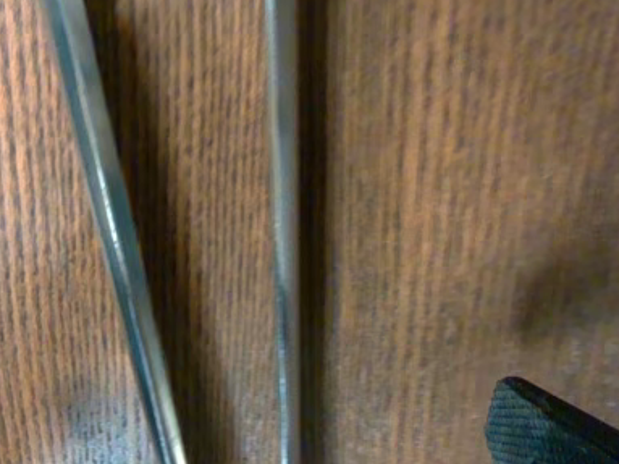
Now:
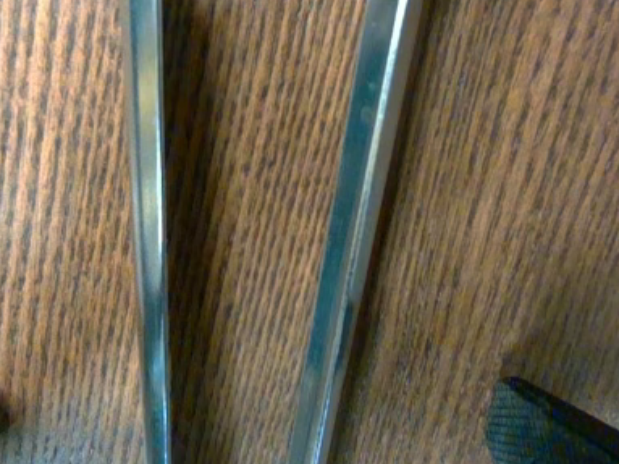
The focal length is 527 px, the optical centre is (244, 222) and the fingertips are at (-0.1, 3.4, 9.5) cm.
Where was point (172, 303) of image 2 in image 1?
[149, 278]
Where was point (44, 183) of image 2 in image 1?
[24, 189]
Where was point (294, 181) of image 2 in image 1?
[233, 156]
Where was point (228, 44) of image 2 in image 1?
[152, 46]
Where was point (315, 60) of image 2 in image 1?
[230, 47]
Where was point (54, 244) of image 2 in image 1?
[42, 240]
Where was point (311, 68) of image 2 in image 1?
[227, 55]
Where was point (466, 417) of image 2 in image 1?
[434, 348]
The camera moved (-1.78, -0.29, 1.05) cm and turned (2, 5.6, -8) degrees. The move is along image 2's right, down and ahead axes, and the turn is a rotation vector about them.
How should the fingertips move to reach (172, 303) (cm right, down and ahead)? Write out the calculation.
Same point in image 1: (149, 278)
Lens distortion: small
With the camera's turn undone = (149, 278) rotated by (-2, -5.6, 8) degrees = (86, 280)
Parallax in x = 86 - 172 = -86 px
Pixels from centre = 86 - 244 = -158 px
Depth = (focal length × move right - pixels from centre × move ahead) / parallax = (527 × (-1.78) - (-158) × 1.05) / (-86) = (-938.06 - (-165.9)) / (-86) = -772.16 / (-86) = 9.0 cm
Right of the camera = (x - centre x) × depth / focal length = (172 - 244) × 9.0 / 527 = -1.2 cm
Down from the camera = (y - centre y) × depth / focal length = (303 - 222) × 9.0 / 527 = 1.4 cm
From the fingertips = (right, down, depth) - fingertips = (-1.2, 1.4, 9.0) - (-0.1, 3.4, 9.5) = (-1.1, -2.0, -0.5) cm
Between the fingers? no
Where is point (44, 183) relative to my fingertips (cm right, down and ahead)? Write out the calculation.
Same point in image 1: (24, 189)
Lens distortion: small
With the camera's turn undone = (24, 189) rotated by (-2, -5.6, 8) degrees = (-33, 171)
Parallax in x = -33 - 44 = -77 px
Pixels from centre = -33 - 244 = -277 px
Depth = (focal length × move right - pixels from centre × move ahead) / parallax = (527 × (-1.78) - (-277) × 1.05) / (-77) = (-938.06 - (-290.85)) / (-77) = -647.21 / (-77) = 8.4 cm
Right of the camera = (x - centre x) × depth / focal length = (44 - 244) × 8.4 / 527 = -3.2 cm
Down from the camera = (y - centre y) × depth / focal length = (183 - 222) × 8.4 / 527 = -0.6 cm
From the fingertips = (right, down, depth) - fingertips = (-3.2, -0.6, 8.4) - (-0.1, 3.4, 9.5) = (-3.1, -4.0, -1.1) cm
Between the fingers? no
